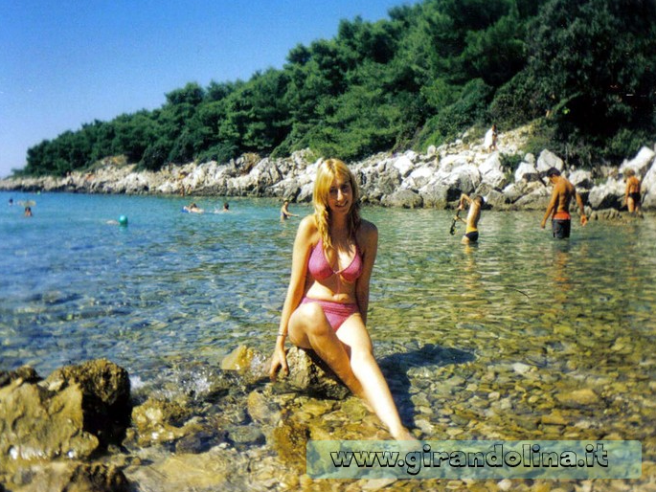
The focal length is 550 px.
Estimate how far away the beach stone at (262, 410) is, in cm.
391.8
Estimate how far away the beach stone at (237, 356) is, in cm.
477.3
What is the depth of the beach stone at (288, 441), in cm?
346.5
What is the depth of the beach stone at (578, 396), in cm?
392.6
